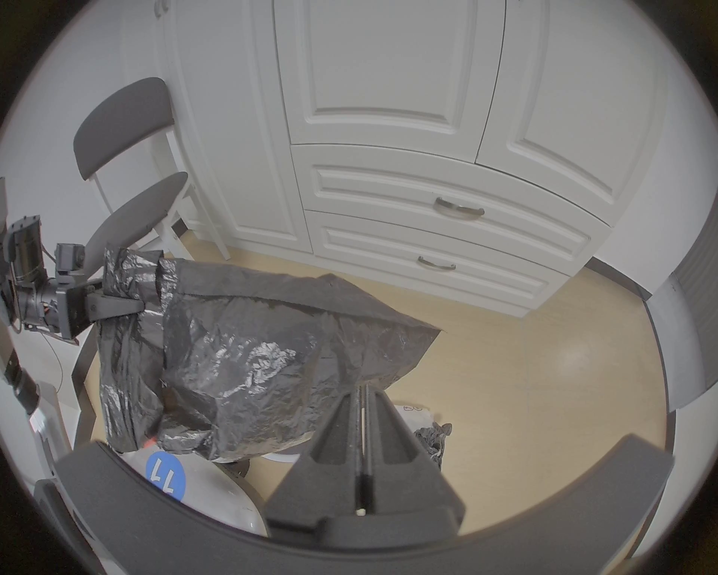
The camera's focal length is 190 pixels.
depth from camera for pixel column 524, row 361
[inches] 19.5 in
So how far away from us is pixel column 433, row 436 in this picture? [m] 0.296 m
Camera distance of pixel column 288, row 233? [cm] 62.6 cm
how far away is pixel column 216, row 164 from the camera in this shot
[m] 0.456 m
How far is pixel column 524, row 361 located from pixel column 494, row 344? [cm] 13.1 cm
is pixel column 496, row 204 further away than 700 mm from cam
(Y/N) N
